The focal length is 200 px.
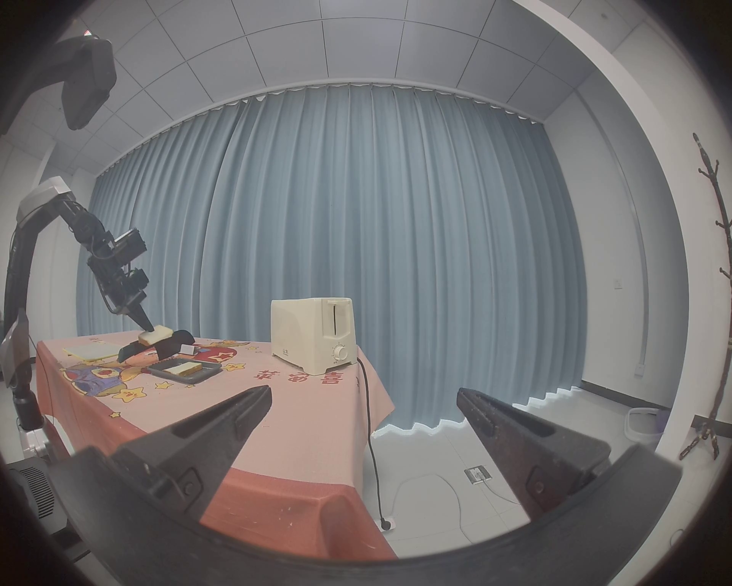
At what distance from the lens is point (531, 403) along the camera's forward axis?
47.13 inches

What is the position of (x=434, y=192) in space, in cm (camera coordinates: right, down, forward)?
(48.7, -70.4, 125.0)

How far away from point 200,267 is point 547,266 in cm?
266.1

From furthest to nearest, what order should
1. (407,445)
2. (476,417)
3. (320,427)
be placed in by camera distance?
(407,445), (320,427), (476,417)

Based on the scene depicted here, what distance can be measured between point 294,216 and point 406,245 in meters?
0.759

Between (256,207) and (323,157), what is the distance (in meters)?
0.593

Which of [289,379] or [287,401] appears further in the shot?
[289,379]

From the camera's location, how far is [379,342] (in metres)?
1.208

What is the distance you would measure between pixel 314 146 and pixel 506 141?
5.491 feet

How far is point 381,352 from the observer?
1209 millimetres

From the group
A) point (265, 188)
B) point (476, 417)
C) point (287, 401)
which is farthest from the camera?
point (265, 188)

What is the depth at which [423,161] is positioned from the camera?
1.271 metres

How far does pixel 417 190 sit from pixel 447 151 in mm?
484

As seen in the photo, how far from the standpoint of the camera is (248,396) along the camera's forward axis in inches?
3.25

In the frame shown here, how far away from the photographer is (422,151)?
4.172 ft

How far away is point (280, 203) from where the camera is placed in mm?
1226

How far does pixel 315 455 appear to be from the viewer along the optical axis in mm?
162

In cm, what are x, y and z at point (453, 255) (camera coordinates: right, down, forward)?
(58.9, -25.5, 124.1)

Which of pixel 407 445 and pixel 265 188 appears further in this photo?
pixel 265 188

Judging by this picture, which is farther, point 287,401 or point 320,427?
point 287,401

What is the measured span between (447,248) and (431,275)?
221mm

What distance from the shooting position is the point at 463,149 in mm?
1280

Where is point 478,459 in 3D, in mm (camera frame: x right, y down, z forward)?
(649, 947, 828)
